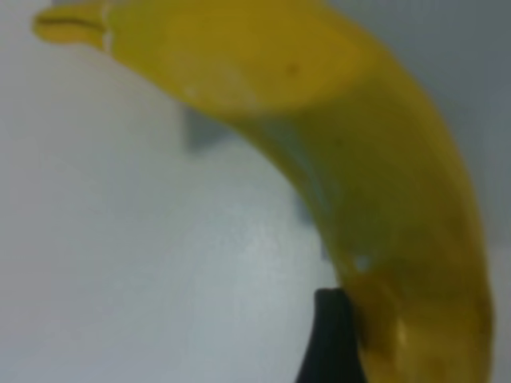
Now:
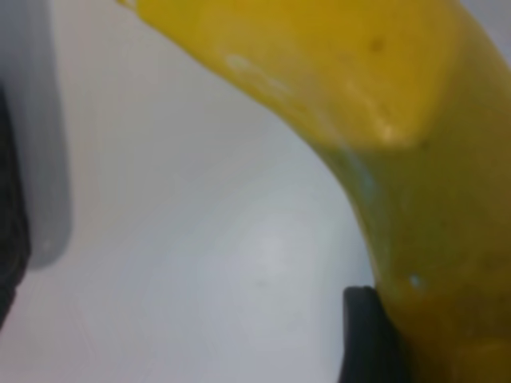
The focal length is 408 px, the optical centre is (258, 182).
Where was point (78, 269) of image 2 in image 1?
out of view
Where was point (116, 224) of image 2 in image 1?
out of view
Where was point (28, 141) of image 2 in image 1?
out of view
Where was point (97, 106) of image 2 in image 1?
out of view
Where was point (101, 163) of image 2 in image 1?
out of view
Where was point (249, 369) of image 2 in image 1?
out of view
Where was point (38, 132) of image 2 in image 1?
out of view
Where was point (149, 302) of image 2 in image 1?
out of view
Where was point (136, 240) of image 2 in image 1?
out of view
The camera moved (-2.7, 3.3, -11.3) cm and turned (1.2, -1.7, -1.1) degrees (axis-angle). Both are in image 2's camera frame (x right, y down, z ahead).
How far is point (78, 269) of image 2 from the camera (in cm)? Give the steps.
In image 1: out of view, so can't triangulate
Depth ≈ 17.6 cm
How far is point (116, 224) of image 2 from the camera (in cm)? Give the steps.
In image 1: out of view, so can't triangulate
Depth ≈ 17.0 cm
